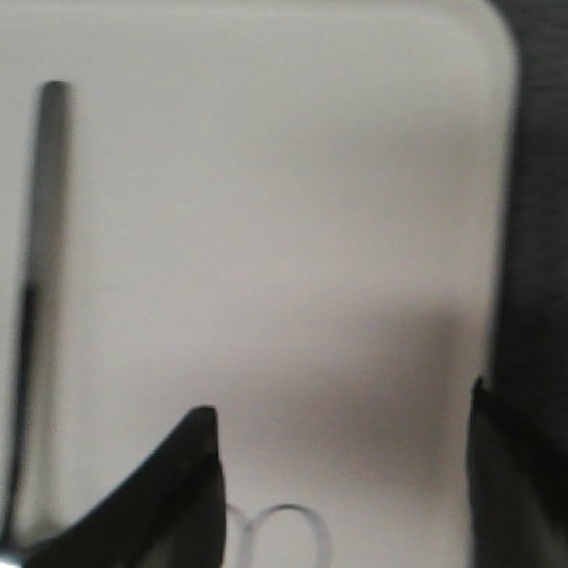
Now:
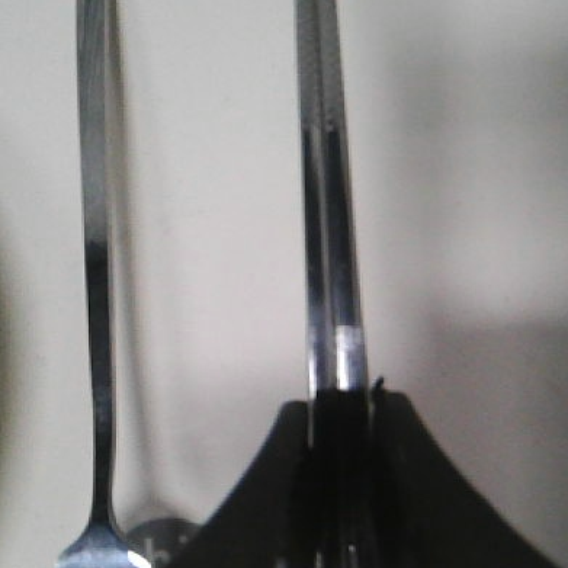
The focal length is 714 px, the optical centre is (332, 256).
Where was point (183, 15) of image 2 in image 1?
[124, 133]
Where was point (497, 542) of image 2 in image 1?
on the gripper
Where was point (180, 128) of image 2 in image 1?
[111, 220]
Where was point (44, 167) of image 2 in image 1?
out of view
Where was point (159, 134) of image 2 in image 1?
[92, 223]
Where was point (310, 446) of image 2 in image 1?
on the gripper
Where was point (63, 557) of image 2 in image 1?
out of view
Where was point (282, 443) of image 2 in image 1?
on the gripper
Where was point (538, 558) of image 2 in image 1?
on the gripper
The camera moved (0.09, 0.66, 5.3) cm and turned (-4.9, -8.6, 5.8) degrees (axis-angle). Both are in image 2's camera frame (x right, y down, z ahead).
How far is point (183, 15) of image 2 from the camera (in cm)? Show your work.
Match in image 1: (124, 133)
Lens distortion: small
With the camera's turn undone = (124, 133) rotated by (4.9, 8.6, -5.8) degrees = (219, 90)
Disparity in y = 90 - 15 = 75 px
Pixels from centre = 90 - 256 = -166 px
Depth = (focal length × move down - pixels from centre × move ahead) / disparity = (714 × 0.66 - (-166) × 5.3) / 75 = (471.24 - (-879.8)) / 75 = 1351.04 / 75 = 18.0 cm
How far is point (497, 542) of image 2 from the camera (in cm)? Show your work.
Match in image 1: it moves with the camera, so can't triangulate
Estimated depth ≈ 7.3 cm
